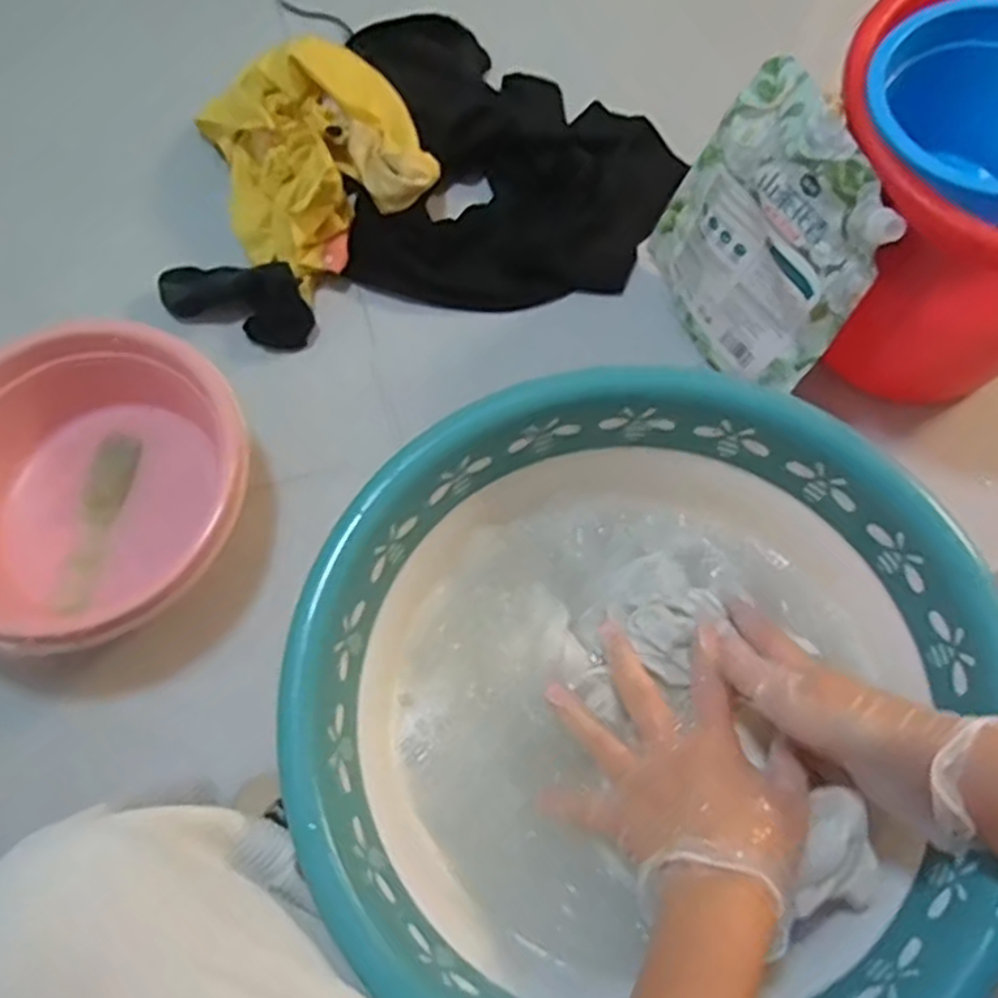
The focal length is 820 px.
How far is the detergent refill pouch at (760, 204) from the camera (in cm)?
78.2
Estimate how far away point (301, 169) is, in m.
0.873
